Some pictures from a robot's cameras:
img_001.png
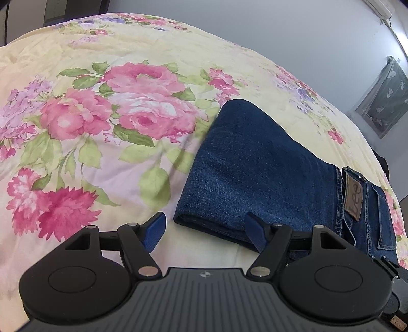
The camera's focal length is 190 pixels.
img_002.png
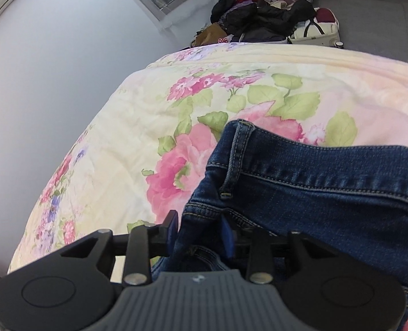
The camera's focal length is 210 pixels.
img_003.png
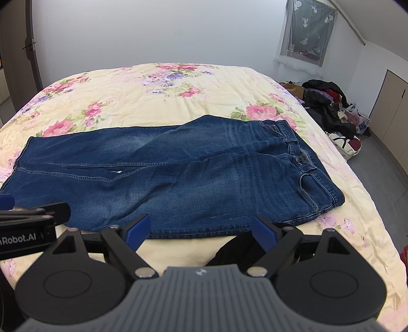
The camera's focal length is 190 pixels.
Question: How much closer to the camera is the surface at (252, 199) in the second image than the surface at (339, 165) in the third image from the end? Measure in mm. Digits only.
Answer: 273

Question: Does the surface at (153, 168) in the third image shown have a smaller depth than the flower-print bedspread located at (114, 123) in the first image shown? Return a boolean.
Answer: false

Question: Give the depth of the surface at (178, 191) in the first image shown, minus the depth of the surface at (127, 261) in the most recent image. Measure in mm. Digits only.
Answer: 135

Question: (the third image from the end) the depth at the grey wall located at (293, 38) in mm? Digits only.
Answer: 1521

